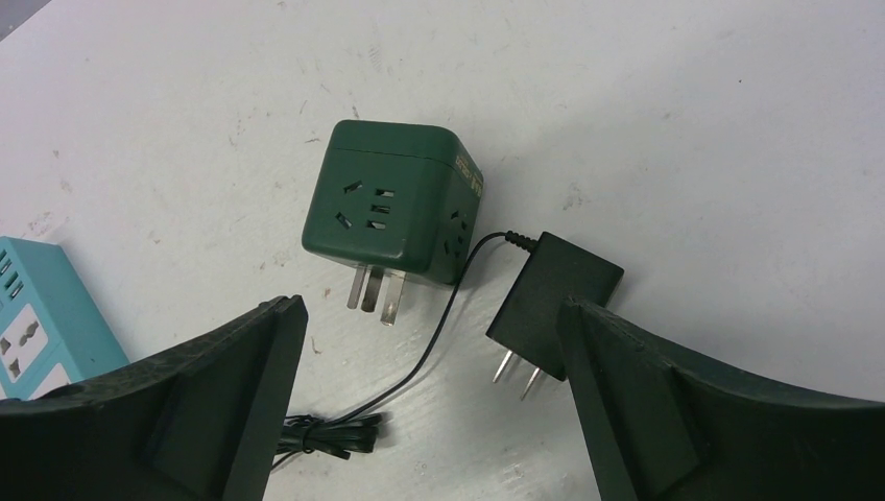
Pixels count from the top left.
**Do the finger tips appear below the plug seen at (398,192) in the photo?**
yes

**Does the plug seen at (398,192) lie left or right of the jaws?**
left

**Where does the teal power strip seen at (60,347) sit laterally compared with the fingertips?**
left: 208 mm

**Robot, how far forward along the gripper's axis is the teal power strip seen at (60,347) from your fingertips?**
37 mm

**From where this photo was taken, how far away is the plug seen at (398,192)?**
170 mm

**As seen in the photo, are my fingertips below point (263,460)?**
no

